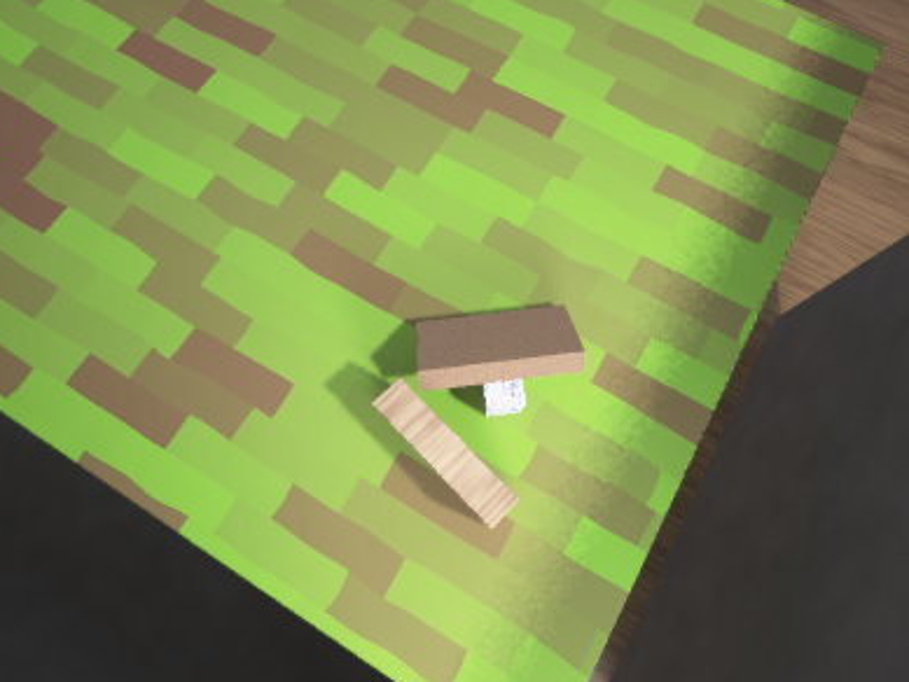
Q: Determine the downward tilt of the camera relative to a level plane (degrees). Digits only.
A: 75
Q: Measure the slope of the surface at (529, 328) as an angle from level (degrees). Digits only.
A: 41
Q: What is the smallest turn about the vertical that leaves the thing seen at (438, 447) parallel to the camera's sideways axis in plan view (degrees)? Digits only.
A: 45
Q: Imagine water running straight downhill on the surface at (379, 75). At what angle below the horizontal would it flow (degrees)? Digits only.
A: 0
